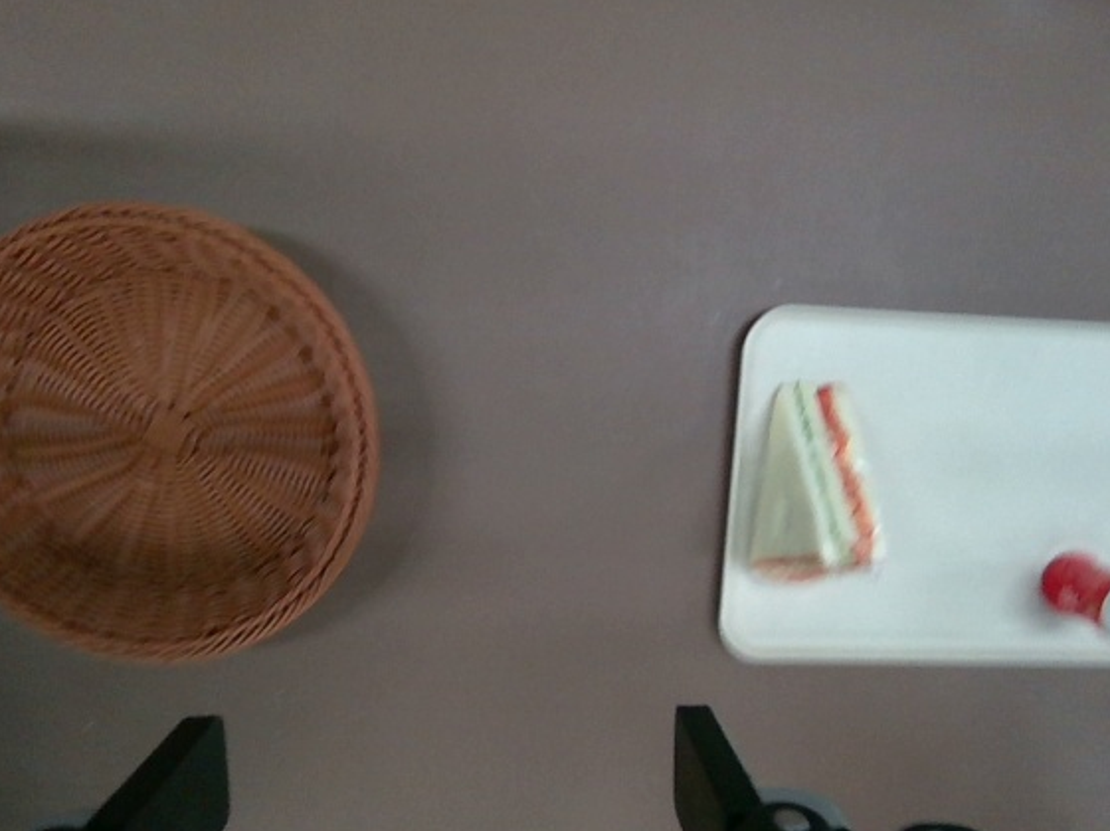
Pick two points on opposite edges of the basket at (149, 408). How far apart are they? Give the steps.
Actual span: about 28.8 cm
Edges: (150, 206), (150, 659)
Span in the image = 659 - 206 = 453 px
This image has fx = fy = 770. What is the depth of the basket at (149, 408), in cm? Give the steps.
Distance = focal length * actual span / span in the image = 770 * 28.8 / 453 = 49.0 cm
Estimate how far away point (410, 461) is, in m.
0.548
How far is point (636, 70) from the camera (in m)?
0.520
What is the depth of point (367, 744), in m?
0.578
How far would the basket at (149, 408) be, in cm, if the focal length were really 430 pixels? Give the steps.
Distance = focal length * actual span / span in the image = 430 * 28.8 / 453 = 27.3 cm
